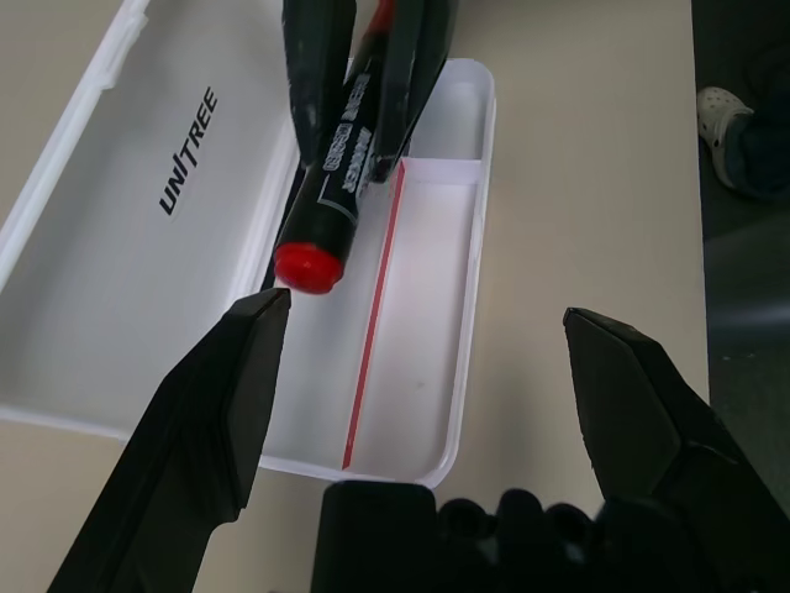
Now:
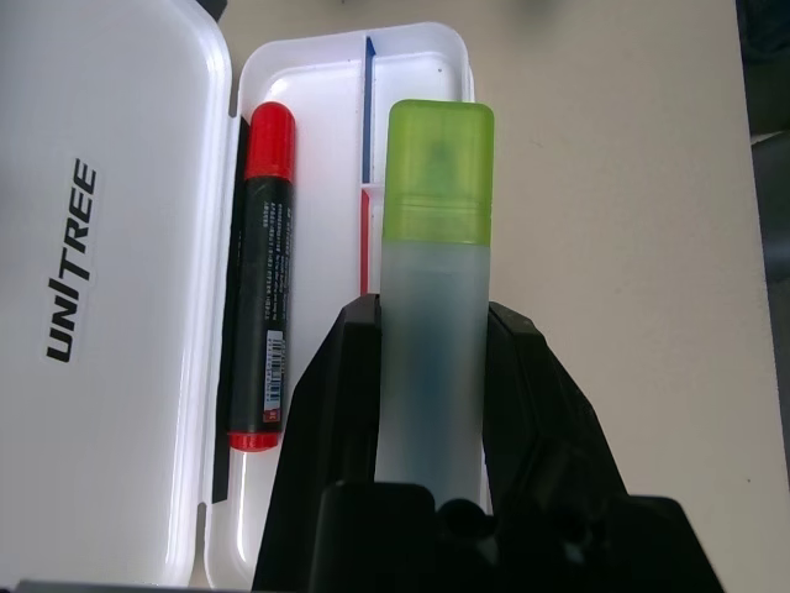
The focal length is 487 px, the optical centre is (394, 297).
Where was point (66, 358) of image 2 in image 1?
[169, 212]
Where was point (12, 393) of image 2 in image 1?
[135, 216]
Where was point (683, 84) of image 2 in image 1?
[652, 130]
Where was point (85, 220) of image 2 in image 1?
[203, 127]
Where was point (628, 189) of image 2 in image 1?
[604, 194]
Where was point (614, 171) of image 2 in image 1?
[594, 180]
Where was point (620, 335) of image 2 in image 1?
[586, 295]
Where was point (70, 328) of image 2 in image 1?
[177, 193]
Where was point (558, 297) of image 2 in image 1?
[541, 263]
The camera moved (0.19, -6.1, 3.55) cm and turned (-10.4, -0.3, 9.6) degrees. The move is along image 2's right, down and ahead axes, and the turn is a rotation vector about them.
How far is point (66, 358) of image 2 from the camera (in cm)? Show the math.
Match in image 1: (169, 212)
Lens distortion: small
Corrected for the turn = (169, 212) rotated by (10.4, 0.3, -9.6) degrees = (144, 159)
Parallax in y = 159 − 358 = -199 px
Pixels from centre = 159 − 297 = -138 px
Depth = (focal length × move down − pixels from centre × move ahead) ÷ parallax = (487 × (-6.1) − (-138) × 3.55) ÷ (-199) = (-2970.7 − (-489.9)) ÷ (-199) = -2480.8 ÷ (-199) = 12.5 cm
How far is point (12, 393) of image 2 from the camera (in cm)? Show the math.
Match in image 1: (135, 216)
Lens distortion: small
Corrected for the turn = (135, 216) rotated by (10.4, 0.3, -9.6) degrees = (110, 169)
Parallax in y = 169 − 393 = -224 px
Pixels from centre = 169 − 297 = -128 px
Depth = (focal length × move down − pixels from centre × move ahead) ÷ parallax = (487 × (-6.1) − (-128) × 3.55) ÷ (-224) = (-2970.7 − (-454.4)) ÷ (-224) = -2516.3 ÷ (-224) = 11.2 cm
